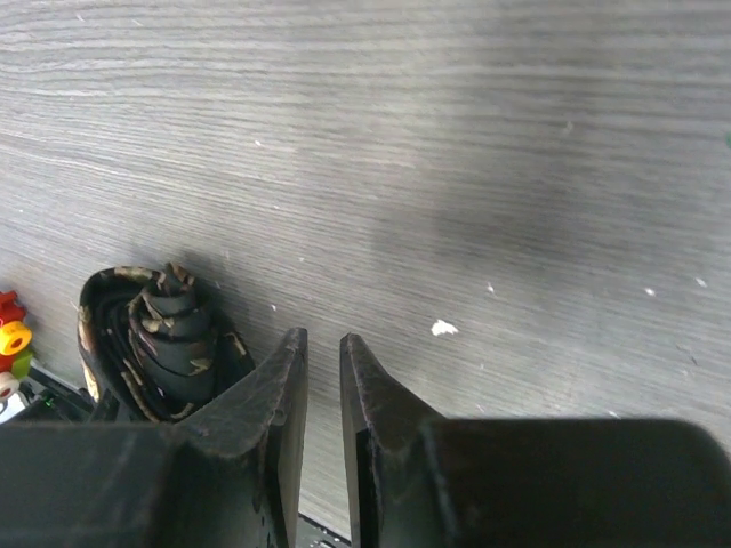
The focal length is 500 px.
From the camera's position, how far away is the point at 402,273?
0.18m

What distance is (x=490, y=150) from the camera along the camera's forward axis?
14.3cm

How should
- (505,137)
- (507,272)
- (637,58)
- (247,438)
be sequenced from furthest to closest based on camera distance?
(507,272), (505,137), (637,58), (247,438)

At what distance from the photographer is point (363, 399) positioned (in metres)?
0.09

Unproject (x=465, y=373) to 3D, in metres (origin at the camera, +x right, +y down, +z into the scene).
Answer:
(0.038, 0.038, 0.190)

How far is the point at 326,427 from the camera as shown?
0.26 meters

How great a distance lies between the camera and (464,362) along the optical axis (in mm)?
187

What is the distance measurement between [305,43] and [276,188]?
0.06 meters

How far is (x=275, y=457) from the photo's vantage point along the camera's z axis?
74mm

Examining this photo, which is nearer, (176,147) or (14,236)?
(176,147)

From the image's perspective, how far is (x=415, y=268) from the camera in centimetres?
17.7

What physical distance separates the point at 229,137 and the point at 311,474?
0.20m

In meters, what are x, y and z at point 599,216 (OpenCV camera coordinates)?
(0.063, -0.016, 0.138)

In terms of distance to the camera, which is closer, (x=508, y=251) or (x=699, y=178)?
(x=699, y=178)

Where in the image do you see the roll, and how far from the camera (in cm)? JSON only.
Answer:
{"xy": [157, 337], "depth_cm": 21.6}

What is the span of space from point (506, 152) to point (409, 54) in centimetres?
3.9

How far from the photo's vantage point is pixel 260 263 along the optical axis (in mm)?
216

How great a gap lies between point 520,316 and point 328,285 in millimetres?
76
